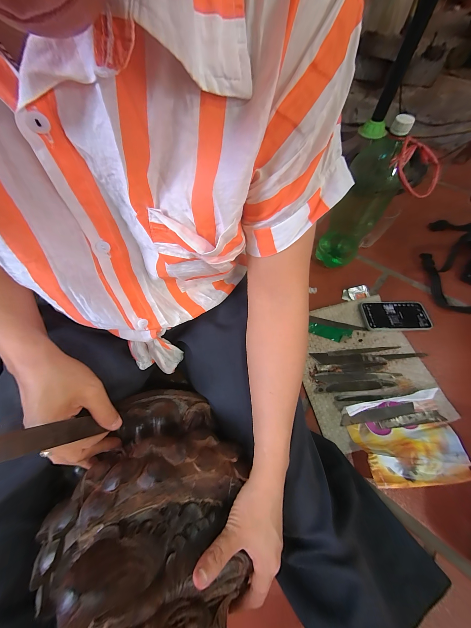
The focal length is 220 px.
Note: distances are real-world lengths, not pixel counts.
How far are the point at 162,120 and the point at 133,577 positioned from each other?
1.171ft

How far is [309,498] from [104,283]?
13.80 inches

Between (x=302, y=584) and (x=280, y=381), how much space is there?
10.06 inches

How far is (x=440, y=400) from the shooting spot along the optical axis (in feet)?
1.461

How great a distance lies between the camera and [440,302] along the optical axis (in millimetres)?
552

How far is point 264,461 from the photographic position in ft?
0.795

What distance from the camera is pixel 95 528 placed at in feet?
0.649

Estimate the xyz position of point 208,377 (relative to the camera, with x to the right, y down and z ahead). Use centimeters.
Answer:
(-3.7, 8.8, 30.1)

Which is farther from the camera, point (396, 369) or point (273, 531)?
point (396, 369)

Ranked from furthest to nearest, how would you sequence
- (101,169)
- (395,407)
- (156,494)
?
(395,407), (156,494), (101,169)

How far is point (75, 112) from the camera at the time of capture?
5.08 inches

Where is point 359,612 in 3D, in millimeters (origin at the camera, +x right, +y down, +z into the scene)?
(138, 333, 241)

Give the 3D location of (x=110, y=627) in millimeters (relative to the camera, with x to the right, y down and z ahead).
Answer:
(-96, 239, 165)

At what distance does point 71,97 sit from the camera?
0.124 m

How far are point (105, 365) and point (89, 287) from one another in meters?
0.138

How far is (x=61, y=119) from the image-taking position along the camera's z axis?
0.430 feet

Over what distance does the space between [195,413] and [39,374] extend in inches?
7.42

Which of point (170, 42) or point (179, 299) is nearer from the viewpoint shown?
point (170, 42)

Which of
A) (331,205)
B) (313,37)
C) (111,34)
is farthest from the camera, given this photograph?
(331,205)

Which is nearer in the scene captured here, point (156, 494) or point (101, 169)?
point (101, 169)

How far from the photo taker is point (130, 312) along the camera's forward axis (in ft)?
0.770

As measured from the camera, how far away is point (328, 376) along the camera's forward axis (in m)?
0.480

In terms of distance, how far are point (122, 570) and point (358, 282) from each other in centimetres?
67.1
